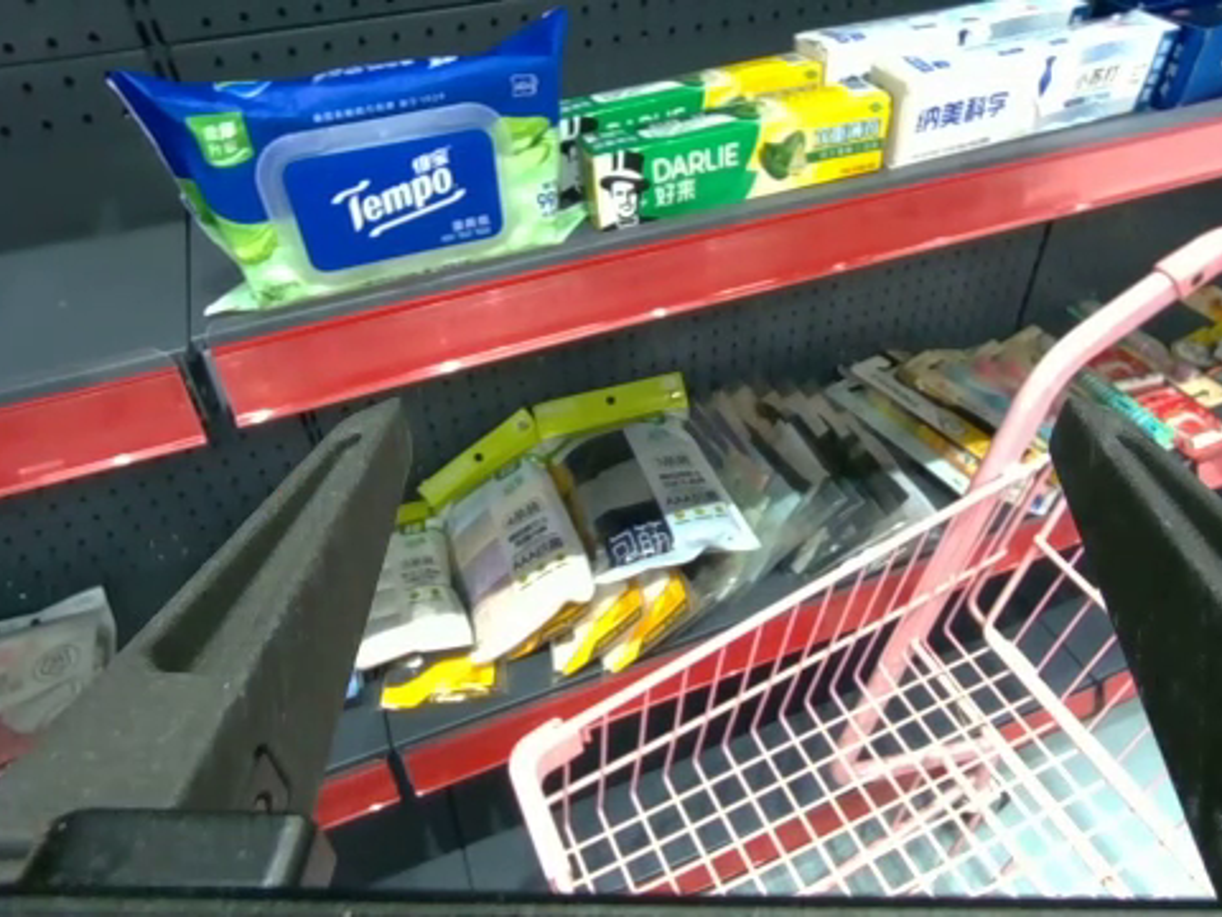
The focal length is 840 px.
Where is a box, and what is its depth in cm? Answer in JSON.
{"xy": [757, 149], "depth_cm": 49.3}
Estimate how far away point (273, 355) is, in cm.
40.5
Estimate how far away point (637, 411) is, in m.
0.85
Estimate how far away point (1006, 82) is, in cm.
55.9
